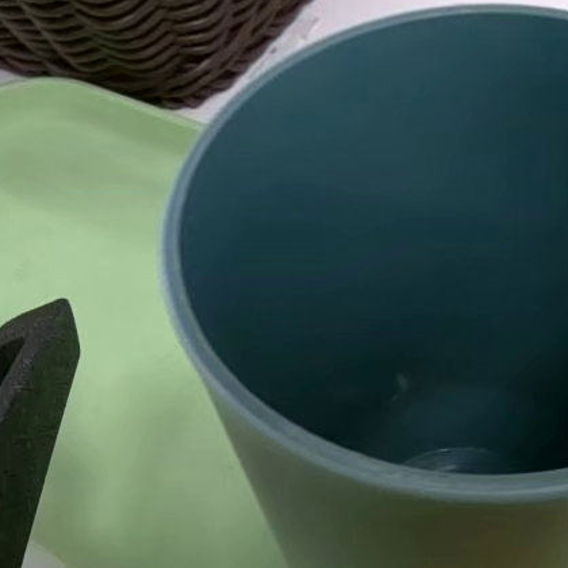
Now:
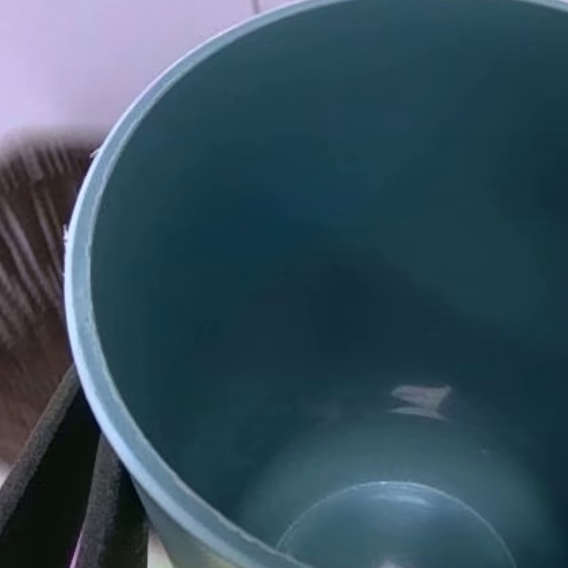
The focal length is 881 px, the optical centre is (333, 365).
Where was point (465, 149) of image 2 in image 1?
moved
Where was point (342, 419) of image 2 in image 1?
moved
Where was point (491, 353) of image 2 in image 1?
moved
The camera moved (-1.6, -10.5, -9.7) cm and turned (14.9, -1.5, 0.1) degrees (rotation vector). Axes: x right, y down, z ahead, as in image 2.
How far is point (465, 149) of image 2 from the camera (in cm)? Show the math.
Same point in image 1: it moved, so can't triangulate
Depth ≈ 11.4 cm
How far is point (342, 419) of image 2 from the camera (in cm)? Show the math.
Same point in image 1: it moved, so can't triangulate
Depth ≈ 15.6 cm
